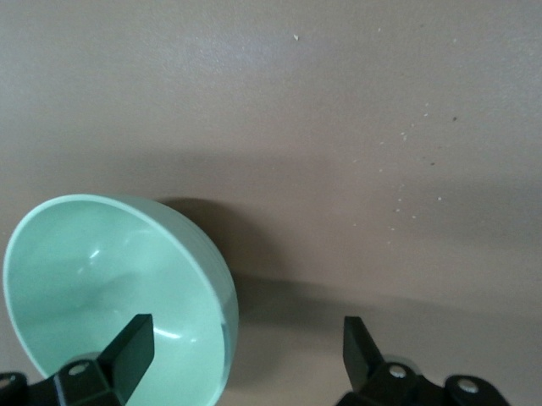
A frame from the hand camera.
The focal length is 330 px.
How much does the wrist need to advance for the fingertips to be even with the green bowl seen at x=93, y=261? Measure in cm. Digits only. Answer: 5.0
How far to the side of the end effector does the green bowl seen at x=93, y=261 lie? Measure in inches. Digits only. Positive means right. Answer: -4.1
